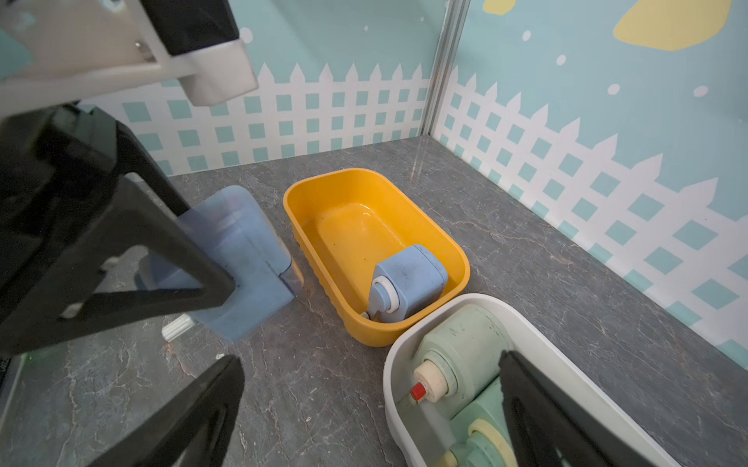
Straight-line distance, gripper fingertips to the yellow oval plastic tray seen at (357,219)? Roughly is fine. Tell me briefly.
Something like 34 cm.
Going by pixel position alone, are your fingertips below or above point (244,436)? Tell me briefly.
The fingertips appear above point (244,436) in the photo.
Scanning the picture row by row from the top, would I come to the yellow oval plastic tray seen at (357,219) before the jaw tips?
Yes.
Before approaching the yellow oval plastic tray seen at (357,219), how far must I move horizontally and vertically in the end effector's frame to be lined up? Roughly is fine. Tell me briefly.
Move 2 cm left and 9 cm down.
